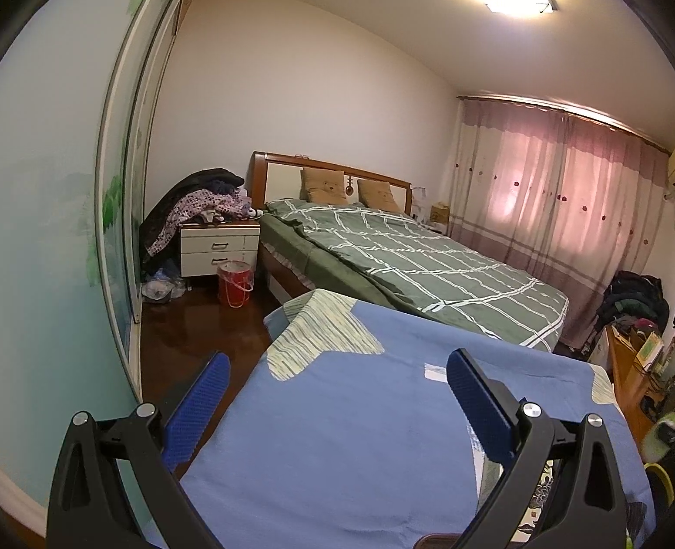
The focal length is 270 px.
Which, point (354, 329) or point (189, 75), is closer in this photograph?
point (354, 329)

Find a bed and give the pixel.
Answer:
(424, 262)

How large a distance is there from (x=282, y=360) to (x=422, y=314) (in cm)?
72.8

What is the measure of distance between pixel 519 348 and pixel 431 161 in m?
3.514

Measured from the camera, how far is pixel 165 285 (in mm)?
1655

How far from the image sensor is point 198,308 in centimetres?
170.5

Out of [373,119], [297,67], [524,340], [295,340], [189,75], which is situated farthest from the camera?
[373,119]

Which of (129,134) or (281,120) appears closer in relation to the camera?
(129,134)

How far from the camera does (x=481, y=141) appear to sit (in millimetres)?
2990

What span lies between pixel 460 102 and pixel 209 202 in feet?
12.330

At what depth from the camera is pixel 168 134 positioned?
5.310ft

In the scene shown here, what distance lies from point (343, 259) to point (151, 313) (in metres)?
1.352

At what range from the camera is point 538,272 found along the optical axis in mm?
2523

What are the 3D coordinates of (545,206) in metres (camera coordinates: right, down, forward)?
(2.475, -0.822, 2.417)

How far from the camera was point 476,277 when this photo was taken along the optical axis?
156.1 centimetres

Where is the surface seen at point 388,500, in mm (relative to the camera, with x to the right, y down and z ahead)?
(43, 186, 159)

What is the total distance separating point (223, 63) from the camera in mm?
1589

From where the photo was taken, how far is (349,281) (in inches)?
48.31
